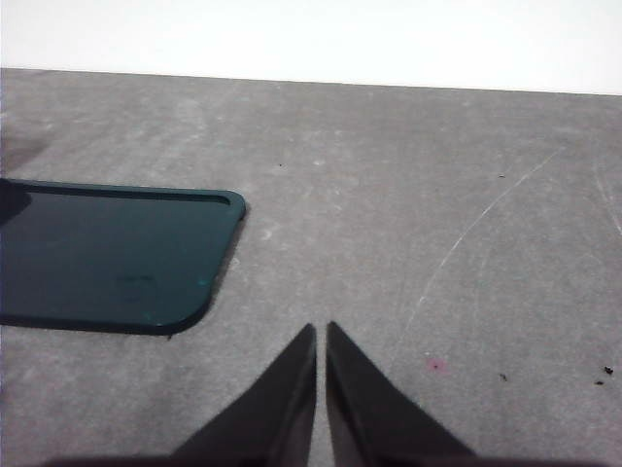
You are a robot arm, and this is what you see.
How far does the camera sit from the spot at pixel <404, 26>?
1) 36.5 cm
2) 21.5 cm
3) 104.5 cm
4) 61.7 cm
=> 4) 61.7 cm
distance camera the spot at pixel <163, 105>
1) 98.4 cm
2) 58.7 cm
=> 2) 58.7 cm
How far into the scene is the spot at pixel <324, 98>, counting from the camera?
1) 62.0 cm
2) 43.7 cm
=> 1) 62.0 cm
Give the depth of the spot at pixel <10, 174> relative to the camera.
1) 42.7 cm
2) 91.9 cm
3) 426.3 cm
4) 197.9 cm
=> 1) 42.7 cm
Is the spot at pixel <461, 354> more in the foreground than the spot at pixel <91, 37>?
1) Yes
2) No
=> 1) Yes
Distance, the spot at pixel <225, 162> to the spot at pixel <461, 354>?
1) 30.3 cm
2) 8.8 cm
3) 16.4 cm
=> 1) 30.3 cm
